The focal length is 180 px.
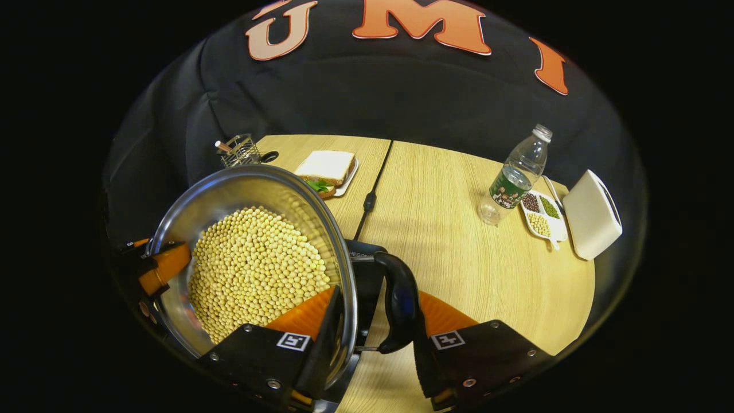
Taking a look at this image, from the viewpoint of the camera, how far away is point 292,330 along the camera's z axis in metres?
0.074

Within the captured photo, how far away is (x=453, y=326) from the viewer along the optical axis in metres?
0.073

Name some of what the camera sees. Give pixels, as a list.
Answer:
- cooktop (361, 269)
- tabletop (459, 229)
